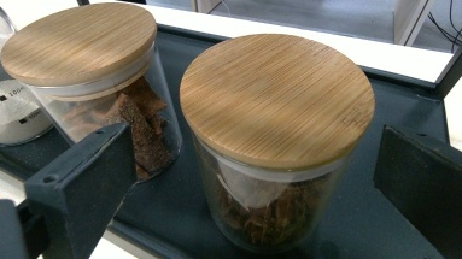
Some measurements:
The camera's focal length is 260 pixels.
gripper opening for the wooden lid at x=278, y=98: 6 cm.
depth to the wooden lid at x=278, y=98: 9 cm.
